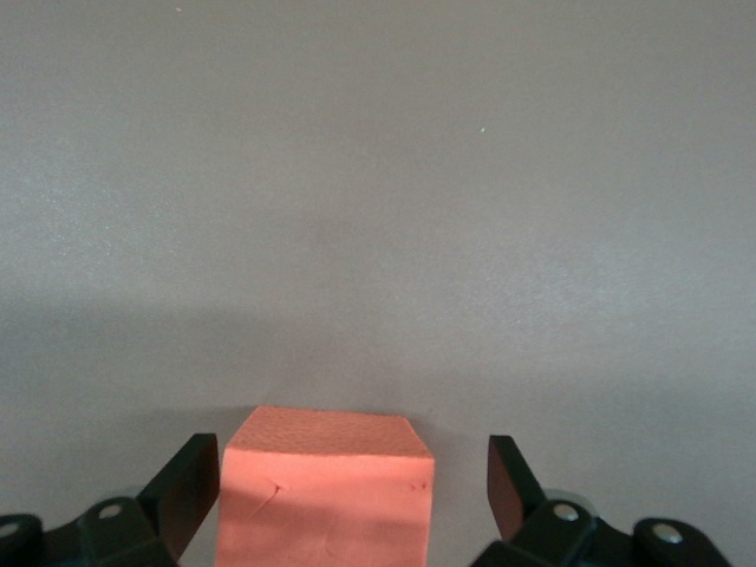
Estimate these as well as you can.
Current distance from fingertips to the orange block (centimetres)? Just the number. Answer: 3.8
